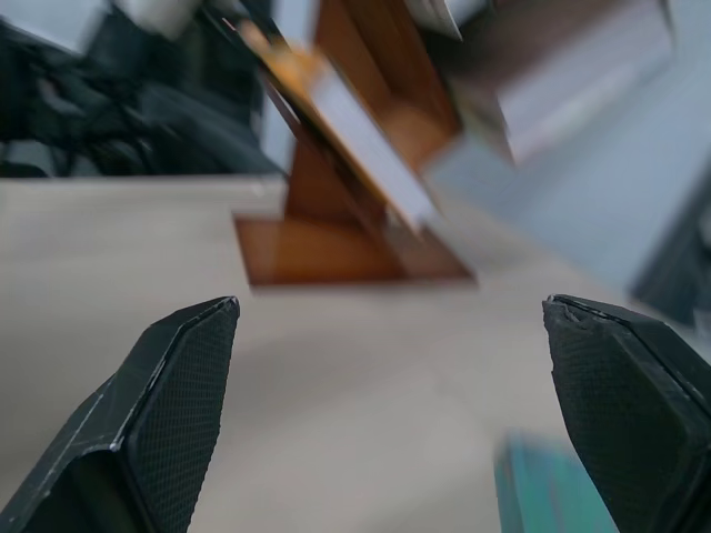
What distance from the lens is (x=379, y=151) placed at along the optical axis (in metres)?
0.34

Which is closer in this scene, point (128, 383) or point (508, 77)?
point (128, 383)

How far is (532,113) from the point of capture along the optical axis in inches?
14.12

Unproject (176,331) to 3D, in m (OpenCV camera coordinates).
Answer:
(-0.030, 0.011, 0.075)

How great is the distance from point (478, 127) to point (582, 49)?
10.4 cm

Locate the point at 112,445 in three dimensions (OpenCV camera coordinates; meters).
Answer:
(-0.031, 0.023, 0.056)

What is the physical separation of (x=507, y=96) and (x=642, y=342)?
1.063ft

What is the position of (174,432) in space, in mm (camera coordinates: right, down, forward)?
(-27, 26, 68)

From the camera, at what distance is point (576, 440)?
86 millimetres

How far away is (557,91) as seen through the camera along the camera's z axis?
1.158 ft

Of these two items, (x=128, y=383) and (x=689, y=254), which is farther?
(x=689, y=254)

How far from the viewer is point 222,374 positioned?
0.303 feet

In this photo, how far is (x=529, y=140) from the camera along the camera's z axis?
14.58 inches

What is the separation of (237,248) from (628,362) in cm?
47.5

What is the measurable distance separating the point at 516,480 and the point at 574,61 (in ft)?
1.02

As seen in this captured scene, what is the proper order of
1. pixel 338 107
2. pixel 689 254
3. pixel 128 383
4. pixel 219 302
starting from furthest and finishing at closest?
pixel 689 254
pixel 338 107
pixel 219 302
pixel 128 383

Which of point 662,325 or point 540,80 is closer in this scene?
point 662,325

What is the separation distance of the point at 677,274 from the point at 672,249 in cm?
4.6

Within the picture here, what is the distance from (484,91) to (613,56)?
0.334 feet

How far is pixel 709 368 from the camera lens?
0.07 metres

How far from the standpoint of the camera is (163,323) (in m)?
0.08

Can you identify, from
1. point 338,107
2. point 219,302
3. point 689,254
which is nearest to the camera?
point 219,302

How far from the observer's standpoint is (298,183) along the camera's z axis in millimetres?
582
